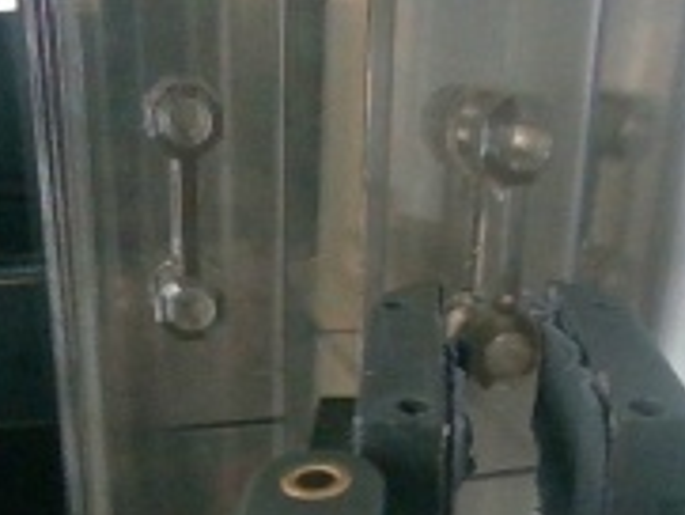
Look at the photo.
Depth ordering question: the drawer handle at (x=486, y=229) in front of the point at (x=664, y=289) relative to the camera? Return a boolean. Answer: True
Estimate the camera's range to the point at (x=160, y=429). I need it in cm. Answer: 13.0
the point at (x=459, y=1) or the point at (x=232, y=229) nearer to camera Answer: point at (x=459, y=1)
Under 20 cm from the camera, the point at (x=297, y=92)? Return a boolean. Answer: True
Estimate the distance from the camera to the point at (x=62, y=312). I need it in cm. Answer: 12.0
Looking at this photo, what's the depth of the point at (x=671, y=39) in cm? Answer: 13.2
